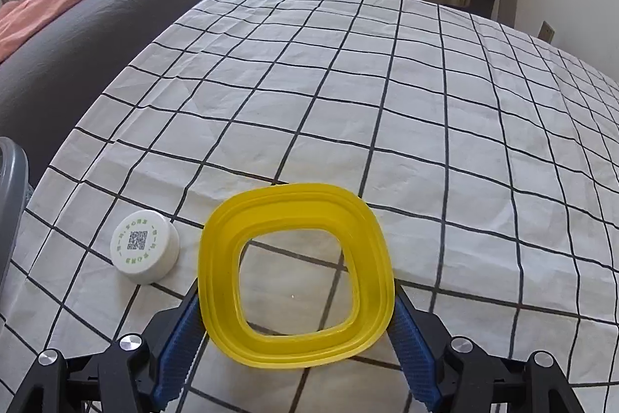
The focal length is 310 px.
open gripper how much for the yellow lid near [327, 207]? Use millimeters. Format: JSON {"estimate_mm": 71}
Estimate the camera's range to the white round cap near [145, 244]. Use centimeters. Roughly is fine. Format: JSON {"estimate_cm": 14}
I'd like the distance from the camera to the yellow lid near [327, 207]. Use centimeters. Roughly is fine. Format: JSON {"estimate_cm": 12}
